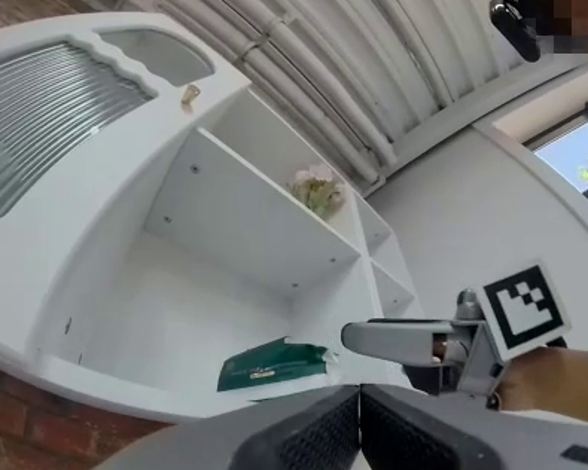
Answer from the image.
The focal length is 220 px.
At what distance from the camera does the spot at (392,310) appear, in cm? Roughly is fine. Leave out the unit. 65
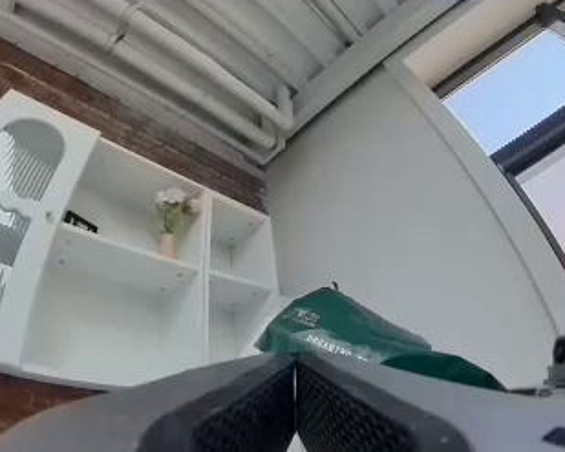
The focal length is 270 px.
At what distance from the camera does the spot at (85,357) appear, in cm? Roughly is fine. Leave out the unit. 65
